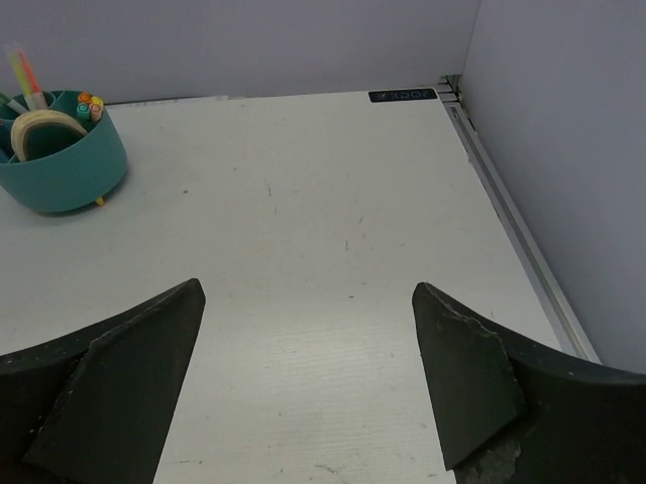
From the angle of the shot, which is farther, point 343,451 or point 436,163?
point 436,163

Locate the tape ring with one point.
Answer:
[45,126]

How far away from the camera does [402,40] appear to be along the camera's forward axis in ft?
2.102

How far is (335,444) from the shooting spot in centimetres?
32.4

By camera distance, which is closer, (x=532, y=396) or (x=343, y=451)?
(x=532, y=396)

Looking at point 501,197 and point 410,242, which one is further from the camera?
point 501,197

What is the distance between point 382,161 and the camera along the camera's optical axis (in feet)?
1.782

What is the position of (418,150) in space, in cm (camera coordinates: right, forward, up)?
(13.4, 55.6, 13.7)

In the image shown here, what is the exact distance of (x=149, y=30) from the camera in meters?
0.609

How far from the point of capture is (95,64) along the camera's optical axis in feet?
2.116

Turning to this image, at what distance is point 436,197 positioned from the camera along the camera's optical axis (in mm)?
498

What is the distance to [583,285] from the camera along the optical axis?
0.419m

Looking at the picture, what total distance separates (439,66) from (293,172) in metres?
0.353

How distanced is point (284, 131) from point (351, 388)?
0.394 metres

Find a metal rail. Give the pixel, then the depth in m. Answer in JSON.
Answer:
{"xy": [510, 217], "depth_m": 0.494}

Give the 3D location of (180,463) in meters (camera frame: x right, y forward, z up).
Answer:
(-0.117, 0.319, -0.176)

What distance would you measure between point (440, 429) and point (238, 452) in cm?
25.8

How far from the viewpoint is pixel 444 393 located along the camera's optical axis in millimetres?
113

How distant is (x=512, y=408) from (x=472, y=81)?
0.679 meters
